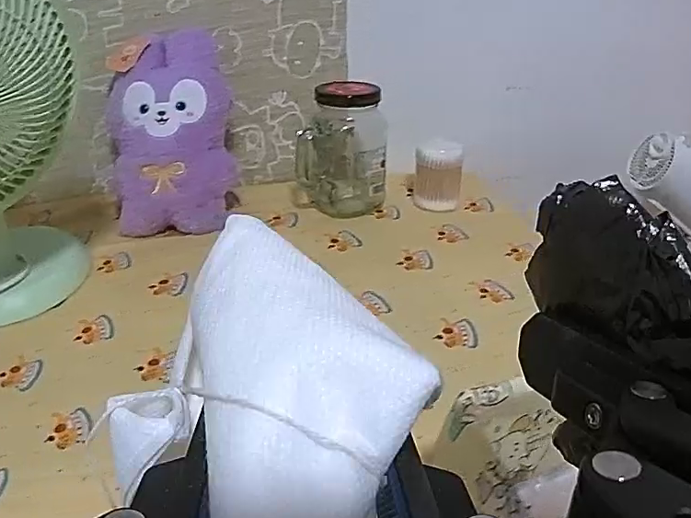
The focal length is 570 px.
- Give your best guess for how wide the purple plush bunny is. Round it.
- That'd be about 12 cm.
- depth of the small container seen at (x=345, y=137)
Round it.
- The camera is 59 cm from the small container seen at (x=345, y=137).
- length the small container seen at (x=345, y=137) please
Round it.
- It measures roughly 15 cm.
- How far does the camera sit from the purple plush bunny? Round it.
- That's 57 cm.
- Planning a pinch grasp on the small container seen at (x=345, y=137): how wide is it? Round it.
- 10 cm or so.
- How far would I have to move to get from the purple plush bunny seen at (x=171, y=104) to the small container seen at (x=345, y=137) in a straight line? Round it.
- Around 19 cm.
